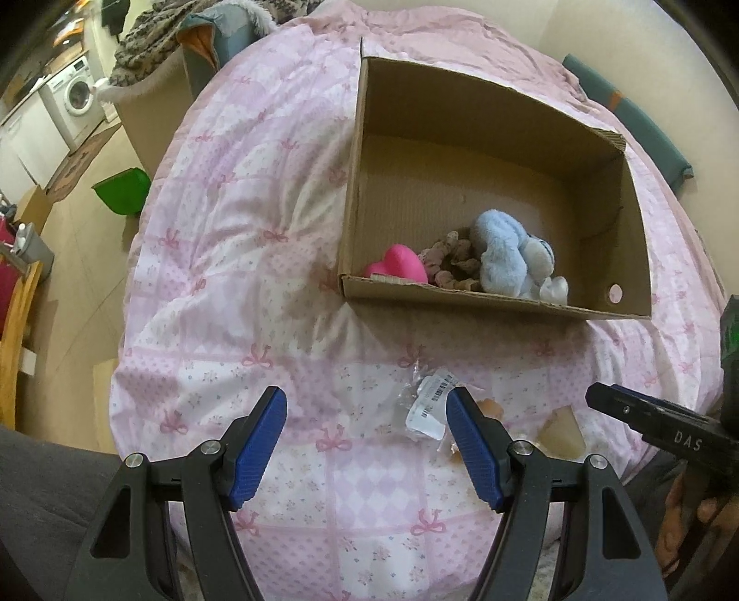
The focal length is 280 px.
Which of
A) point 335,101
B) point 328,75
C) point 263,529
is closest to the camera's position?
point 263,529

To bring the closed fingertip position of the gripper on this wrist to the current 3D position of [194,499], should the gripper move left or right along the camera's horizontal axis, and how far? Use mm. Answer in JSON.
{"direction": "left", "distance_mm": 42}

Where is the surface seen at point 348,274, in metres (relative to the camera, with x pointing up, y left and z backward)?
(0.021, 0.009, -0.145)

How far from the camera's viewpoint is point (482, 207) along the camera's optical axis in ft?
0.85

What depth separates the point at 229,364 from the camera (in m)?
0.20

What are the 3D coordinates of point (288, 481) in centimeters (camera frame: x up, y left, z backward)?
(-11.6, 5.4, -16.8)

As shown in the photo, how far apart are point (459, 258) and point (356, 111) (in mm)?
154

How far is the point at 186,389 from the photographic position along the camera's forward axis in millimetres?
181

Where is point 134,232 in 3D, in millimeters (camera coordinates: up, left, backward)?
(316, 892, -793)

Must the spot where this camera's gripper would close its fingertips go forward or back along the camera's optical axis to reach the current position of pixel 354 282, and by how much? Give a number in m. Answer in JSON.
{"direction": "forward", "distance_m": 0.024}

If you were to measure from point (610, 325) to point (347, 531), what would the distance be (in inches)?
13.56

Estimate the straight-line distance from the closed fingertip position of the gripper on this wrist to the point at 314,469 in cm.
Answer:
9.3

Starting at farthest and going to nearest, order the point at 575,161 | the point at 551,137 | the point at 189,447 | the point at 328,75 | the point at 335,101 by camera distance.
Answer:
1. the point at 328,75
2. the point at 335,101
3. the point at 575,161
4. the point at 551,137
5. the point at 189,447

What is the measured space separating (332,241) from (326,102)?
0.28 metres

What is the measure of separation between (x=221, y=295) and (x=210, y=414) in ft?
0.31

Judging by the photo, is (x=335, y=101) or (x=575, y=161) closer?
(x=575, y=161)

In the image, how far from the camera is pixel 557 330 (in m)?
0.24

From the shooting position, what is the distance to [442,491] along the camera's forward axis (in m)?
0.17

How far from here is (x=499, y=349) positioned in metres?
0.23

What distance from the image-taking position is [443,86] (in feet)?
0.57

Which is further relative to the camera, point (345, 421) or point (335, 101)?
point (335, 101)

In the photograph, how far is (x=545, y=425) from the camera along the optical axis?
0.20 metres

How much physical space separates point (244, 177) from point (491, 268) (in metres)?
0.26

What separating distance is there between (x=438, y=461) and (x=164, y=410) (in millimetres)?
216

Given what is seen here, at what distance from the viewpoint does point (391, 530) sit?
152 millimetres

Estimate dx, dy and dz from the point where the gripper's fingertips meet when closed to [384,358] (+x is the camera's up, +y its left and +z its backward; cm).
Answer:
(0.1, -1.5, -8.7)

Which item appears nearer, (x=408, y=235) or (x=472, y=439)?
(x=472, y=439)
